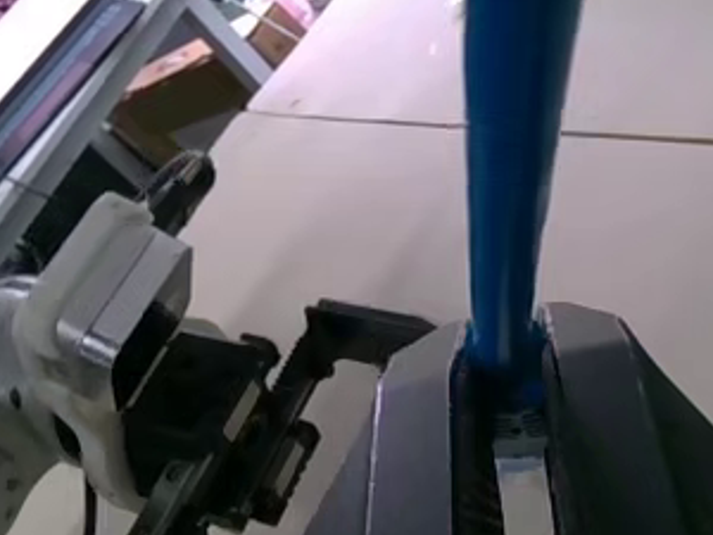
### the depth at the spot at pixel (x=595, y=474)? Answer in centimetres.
6.9 centimetres

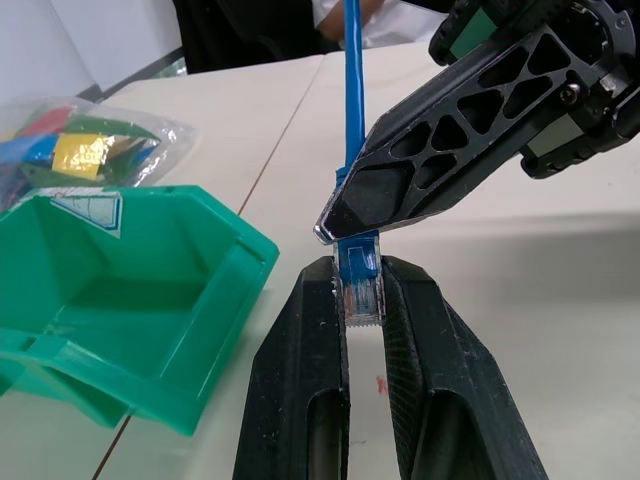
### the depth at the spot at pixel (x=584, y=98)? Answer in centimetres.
9.9 centimetres

